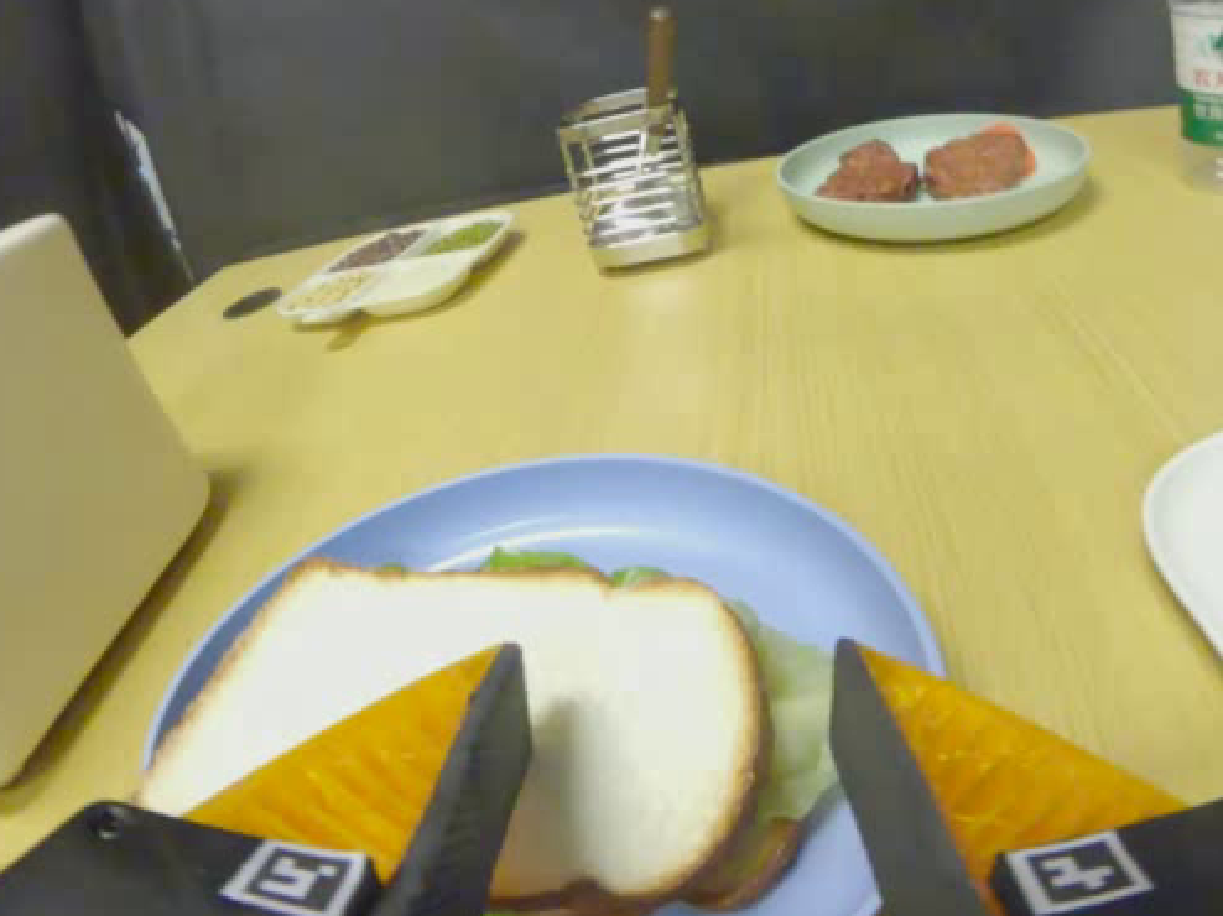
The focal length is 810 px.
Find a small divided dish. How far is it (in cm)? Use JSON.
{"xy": [399, 273], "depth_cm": 57.0}
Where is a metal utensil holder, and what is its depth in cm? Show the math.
Location: (632, 174)
Edge pixels: (571, 194), (694, 163)
Size in the image = √((694 − 571)² + (194 − 163)²) = 127 px
True size ≈ 8.3 cm
Depth = focal length × true size / size in the image = 810 × 8.3 / 127 = 52.9 cm
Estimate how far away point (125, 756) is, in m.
0.199
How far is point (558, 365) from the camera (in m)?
0.416
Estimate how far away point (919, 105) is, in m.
0.768
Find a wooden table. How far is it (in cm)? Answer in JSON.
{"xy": [976, 367], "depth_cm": 33.6}
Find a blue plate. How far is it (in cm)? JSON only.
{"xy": [679, 523], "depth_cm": 25.3}
